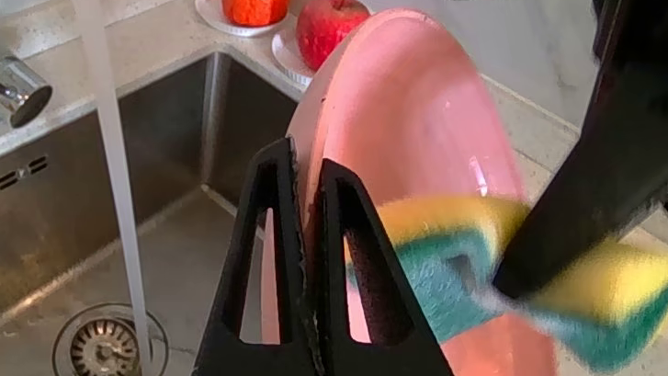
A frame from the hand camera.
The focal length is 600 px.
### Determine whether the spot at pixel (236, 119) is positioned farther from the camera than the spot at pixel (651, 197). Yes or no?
Yes.

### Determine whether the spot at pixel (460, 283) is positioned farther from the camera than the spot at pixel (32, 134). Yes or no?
No.

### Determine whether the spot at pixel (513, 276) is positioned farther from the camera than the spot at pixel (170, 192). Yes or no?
No.

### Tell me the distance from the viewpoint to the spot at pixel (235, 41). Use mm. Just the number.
662

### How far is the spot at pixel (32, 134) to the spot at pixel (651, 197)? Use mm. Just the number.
497

